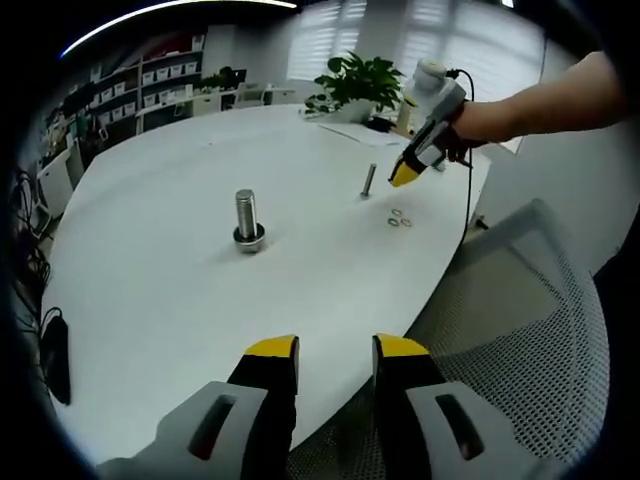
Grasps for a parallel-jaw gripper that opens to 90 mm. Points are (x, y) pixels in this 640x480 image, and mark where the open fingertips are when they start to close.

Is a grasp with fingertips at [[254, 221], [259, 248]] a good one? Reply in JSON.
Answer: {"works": false, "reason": "finger_hits_object"}

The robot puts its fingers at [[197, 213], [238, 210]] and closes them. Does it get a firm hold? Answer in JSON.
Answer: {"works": false, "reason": "finger_hits_object"}

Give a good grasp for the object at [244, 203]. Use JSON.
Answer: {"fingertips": [[228, 222], [266, 217]]}

